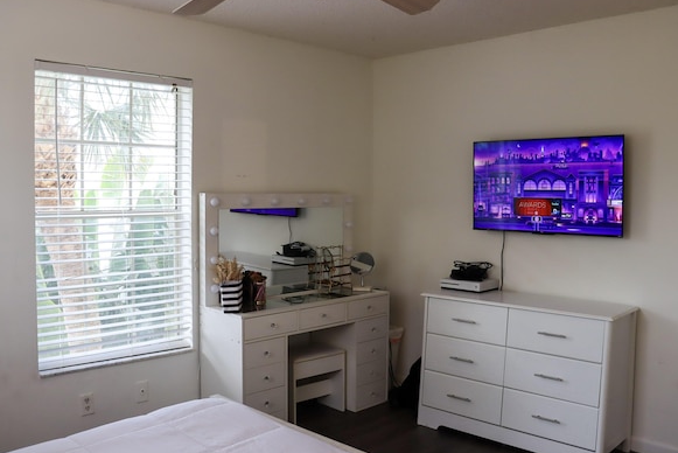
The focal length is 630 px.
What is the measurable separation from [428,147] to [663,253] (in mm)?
1760

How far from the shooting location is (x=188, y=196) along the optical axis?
3881mm

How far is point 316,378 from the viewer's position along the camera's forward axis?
4341 millimetres

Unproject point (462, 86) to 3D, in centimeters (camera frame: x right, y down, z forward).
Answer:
(87, -98, 441)

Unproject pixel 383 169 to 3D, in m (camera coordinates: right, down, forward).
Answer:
(0.35, -0.44, 4.94)

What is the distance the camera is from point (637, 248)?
11.9 feet

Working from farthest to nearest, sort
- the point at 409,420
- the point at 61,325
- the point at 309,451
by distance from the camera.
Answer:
the point at 409,420 → the point at 61,325 → the point at 309,451

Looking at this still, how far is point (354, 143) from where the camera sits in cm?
484

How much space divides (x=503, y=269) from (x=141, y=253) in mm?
2329

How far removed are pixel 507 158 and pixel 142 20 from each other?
2.37 meters

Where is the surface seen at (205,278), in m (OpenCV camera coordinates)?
(-0.82, 0.32, 3.87)

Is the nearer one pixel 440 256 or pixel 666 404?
pixel 666 404

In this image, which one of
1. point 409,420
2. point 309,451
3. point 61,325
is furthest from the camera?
point 409,420

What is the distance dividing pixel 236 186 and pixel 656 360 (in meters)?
2.73

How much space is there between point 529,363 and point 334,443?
1.56 meters

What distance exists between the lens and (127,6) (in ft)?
11.6

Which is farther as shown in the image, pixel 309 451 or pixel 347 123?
pixel 347 123

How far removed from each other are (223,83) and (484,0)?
1666 millimetres

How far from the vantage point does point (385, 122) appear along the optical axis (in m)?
4.91

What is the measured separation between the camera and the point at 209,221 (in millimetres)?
3854

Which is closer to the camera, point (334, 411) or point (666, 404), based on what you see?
point (666, 404)

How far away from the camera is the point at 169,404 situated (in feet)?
12.6

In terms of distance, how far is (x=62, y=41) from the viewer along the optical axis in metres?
3.33
